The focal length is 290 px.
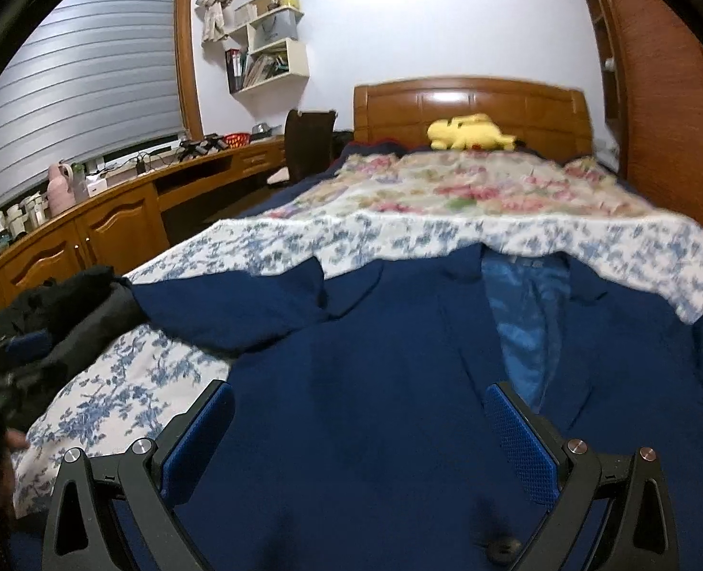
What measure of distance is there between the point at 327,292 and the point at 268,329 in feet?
0.279

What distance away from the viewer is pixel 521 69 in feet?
3.817

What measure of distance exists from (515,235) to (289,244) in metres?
0.416

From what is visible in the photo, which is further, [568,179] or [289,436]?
[568,179]

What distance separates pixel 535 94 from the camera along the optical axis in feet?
3.858

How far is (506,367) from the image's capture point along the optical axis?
0.231 meters

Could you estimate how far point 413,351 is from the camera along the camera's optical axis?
263 mm

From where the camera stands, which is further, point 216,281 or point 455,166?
point 455,166

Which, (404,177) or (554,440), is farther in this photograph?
(404,177)

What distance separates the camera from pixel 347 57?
59.02 inches

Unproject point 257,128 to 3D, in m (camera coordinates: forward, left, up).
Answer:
(1.883, 0.689, 1.152)

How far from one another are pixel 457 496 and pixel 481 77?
186.7cm

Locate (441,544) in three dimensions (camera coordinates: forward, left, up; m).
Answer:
(0.109, -0.048, -0.139)

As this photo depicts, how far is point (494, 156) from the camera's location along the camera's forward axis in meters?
1.182

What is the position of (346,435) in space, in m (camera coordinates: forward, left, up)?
(0.189, 0.004, -0.104)

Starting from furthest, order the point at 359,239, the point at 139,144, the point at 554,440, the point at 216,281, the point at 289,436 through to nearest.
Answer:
the point at 139,144
the point at 359,239
the point at 216,281
the point at 289,436
the point at 554,440

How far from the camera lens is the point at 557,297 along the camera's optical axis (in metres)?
0.289

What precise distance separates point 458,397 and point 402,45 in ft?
6.386

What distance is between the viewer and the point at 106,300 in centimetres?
30.3

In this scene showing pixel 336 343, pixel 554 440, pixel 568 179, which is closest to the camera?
pixel 554 440

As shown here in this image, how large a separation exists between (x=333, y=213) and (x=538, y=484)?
2.309ft

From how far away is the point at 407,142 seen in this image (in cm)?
154.0
